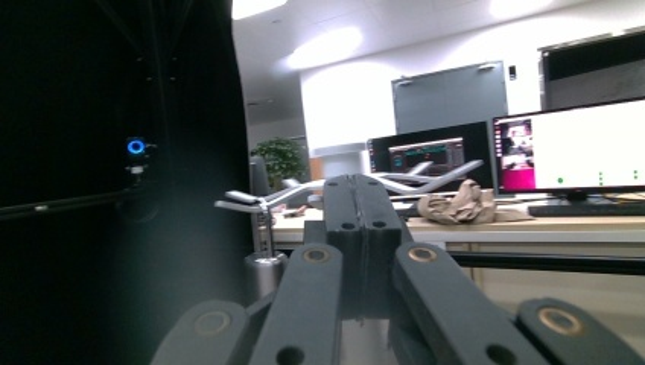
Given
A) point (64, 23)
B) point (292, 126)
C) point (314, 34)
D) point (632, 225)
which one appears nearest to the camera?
point (632, 225)

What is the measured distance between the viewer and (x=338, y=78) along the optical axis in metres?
4.50

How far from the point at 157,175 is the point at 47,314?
2.049 feet

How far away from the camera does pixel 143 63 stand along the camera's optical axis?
1419mm

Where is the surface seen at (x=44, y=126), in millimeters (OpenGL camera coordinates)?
(-964, 195, -1143)

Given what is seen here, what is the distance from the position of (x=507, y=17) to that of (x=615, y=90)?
134.4cm

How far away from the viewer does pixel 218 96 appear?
1374 mm

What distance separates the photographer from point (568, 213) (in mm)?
1237

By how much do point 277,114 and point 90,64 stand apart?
12.100ft

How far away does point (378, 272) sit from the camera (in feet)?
0.27

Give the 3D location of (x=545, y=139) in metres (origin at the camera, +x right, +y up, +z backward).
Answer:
(0.931, 0.181, -1.361)

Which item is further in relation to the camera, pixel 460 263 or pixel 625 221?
pixel 625 221

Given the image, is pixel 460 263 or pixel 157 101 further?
pixel 157 101

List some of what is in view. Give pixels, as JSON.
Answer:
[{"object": "hook crown", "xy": [262, 201]}]

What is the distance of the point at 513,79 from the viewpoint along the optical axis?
3.69 metres

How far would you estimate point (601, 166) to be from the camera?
128.0 centimetres

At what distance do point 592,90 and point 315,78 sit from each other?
3.21 meters

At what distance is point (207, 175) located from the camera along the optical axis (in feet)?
4.70
